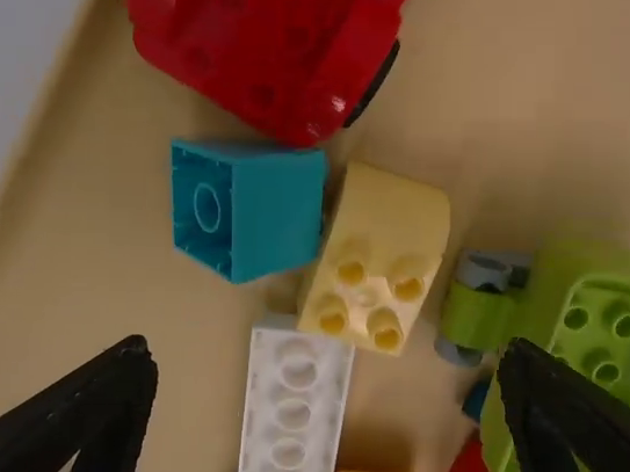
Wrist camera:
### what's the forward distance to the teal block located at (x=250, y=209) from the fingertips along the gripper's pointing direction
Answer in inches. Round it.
Close to 1 inch.

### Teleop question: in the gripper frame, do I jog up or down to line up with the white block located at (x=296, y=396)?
You'd move down.

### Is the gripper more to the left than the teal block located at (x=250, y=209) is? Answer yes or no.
No.

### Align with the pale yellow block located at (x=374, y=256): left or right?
Pretty sure it's right.

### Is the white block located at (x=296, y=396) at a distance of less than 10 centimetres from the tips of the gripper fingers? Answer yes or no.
Yes.

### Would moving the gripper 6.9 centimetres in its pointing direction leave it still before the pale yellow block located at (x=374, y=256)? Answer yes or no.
No.

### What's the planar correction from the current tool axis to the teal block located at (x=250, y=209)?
Move the gripper 1.8 centimetres left and 2.1 centimetres up.

